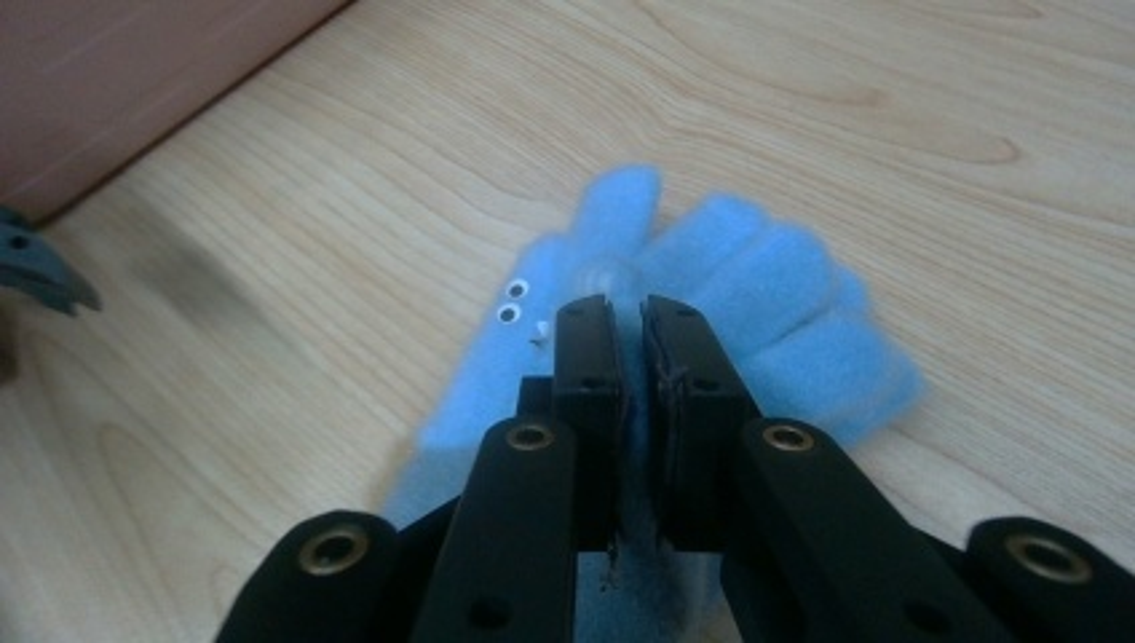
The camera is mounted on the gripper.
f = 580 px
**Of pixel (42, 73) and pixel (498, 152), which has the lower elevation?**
Pixel (498, 152).

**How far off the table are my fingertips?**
35 mm.

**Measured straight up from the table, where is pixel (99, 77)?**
30 mm.

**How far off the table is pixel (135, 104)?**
17 mm.

